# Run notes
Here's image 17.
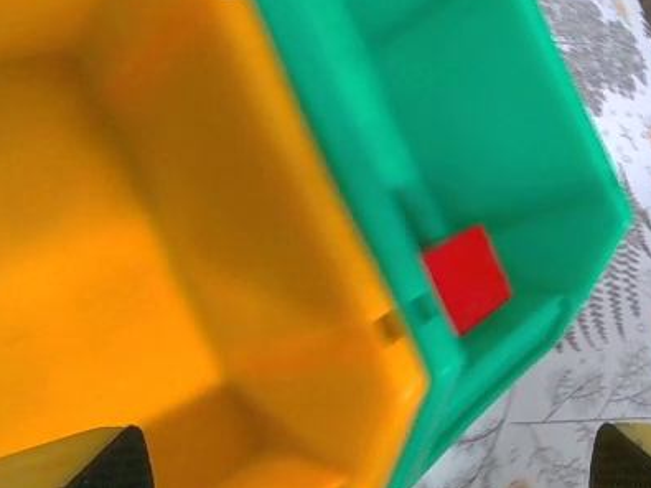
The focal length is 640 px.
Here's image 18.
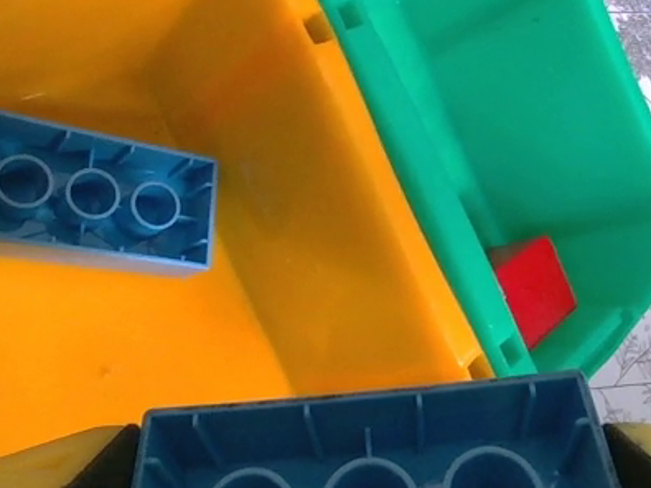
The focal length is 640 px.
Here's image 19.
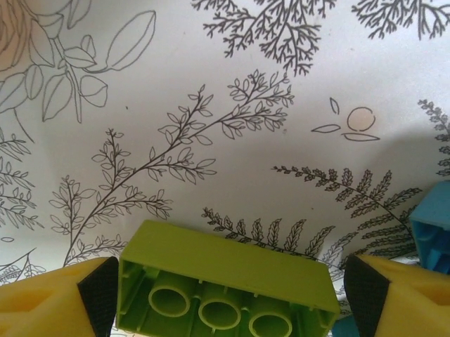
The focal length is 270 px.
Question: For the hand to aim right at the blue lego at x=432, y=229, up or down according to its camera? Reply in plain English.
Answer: Pointing the TCP at the blue lego at x=432, y=229 means moving it in the image up.

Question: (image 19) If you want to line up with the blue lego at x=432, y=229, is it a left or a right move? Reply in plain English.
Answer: To bring the tool in line with the blue lego at x=432, y=229, nudge it right.

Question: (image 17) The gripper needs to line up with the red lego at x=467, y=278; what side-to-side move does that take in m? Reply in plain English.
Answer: Measured sideways from the fingers, the position of the red lego at x=467, y=278 is 0.037 m right.

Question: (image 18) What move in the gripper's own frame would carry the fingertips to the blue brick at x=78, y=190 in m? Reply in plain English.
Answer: The hand-frame displacement from the fingertips to the blue brick at x=78, y=190 is 0.073 m left, 0.008 m up and 0.079 m forward.

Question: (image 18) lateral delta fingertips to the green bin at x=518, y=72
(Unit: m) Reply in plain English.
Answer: Compared with the fingertips, the green bin at x=518, y=72 sits off to the side by 0.058 m right.

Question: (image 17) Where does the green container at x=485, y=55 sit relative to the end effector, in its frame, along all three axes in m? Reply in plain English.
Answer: The TCP reaches the green container at x=485, y=55 after a tool-frame translation of 0.043 m right, 0.025 m up and 0.164 m forward.

